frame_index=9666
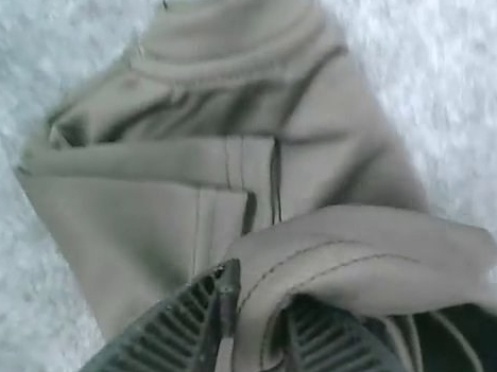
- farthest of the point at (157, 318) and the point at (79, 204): The point at (79, 204)
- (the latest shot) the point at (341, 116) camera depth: 17.7 cm
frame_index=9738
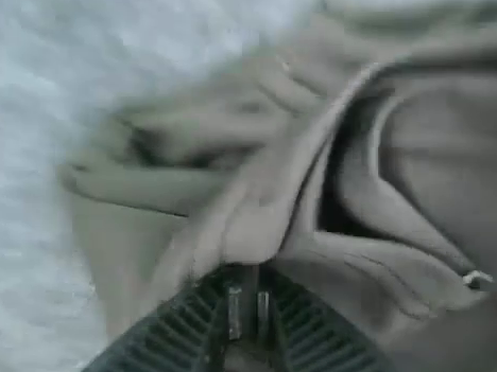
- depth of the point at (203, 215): 13.8 cm
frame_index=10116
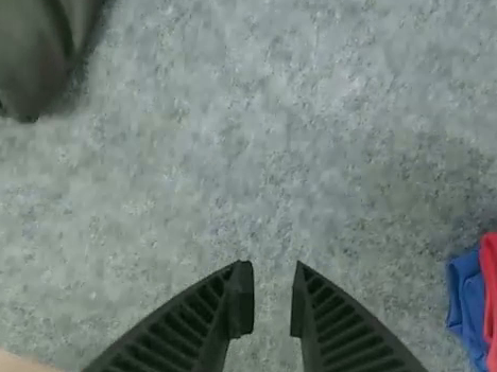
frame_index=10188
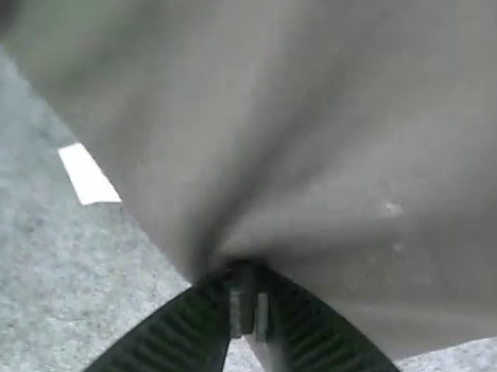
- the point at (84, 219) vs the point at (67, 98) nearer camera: The point at (67, 98)
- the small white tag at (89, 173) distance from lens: 12.8 cm
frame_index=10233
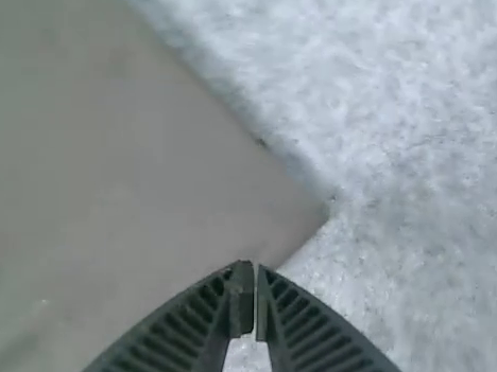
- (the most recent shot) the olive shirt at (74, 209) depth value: 19.7 cm
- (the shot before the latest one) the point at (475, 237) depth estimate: 12.0 cm
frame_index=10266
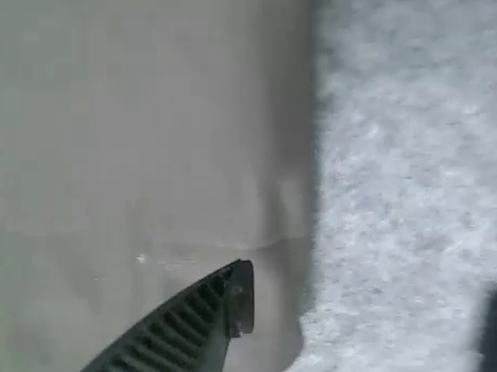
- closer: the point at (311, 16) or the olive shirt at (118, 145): The point at (311, 16)
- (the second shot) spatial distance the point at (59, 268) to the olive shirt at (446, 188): 12.0 cm
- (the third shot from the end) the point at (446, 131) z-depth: 11.1 cm
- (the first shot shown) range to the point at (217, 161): 17.9 cm
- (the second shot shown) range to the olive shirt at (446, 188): 12.8 cm
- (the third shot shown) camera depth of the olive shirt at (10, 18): 22.2 cm
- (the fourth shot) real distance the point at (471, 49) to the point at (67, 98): 9.1 cm
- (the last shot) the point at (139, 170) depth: 16.8 cm
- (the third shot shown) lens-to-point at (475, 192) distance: 27.8 cm
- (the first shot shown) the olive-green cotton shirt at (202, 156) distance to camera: 17.8 cm
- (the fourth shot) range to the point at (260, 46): 10.5 cm
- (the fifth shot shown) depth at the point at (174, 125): 19.3 cm
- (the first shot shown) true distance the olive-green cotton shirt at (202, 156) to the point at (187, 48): 3.9 cm
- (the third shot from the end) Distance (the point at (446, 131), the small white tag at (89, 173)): 9.0 cm
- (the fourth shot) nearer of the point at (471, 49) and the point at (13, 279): The point at (471, 49)
